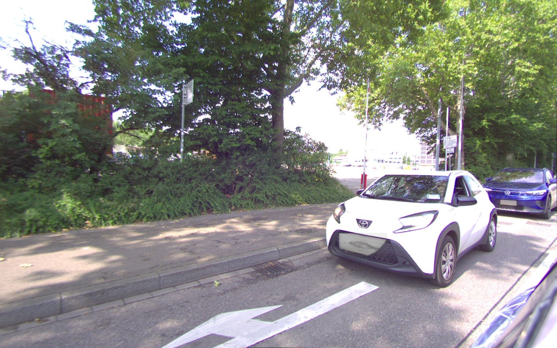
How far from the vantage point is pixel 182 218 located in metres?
6.94

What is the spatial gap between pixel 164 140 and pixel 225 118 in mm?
1830

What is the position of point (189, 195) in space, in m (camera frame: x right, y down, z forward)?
(-2.18, 0.60, 7.34)

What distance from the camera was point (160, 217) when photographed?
665 cm

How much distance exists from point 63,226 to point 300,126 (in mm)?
8134

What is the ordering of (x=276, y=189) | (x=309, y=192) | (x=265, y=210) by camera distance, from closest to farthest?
1. (x=265, y=210)
2. (x=276, y=189)
3. (x=309, y=192)

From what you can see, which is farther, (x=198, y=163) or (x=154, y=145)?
(x=198, y=163)

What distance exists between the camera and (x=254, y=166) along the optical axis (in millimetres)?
8900

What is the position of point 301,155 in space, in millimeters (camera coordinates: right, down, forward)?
(967, -541, 10453)

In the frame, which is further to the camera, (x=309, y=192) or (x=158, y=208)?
(x=309, y=192)

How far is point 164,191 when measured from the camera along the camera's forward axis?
23.0 feet

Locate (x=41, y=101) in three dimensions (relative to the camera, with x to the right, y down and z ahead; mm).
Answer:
(-4725, -1340, 5834)

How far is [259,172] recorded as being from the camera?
913cm

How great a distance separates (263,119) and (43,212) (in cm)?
634

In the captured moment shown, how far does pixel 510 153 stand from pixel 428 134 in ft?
36.3

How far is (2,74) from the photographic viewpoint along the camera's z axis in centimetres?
579

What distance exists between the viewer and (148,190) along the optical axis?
21.6 feet

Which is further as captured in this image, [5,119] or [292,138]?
[292,138]

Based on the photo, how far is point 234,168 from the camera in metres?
8.60

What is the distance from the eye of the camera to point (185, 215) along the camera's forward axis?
719 centimetres

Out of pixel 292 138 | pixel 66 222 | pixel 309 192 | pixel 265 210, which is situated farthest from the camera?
pixel 292 138

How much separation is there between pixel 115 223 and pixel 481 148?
27019 millimetres

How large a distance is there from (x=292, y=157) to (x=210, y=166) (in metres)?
3.00
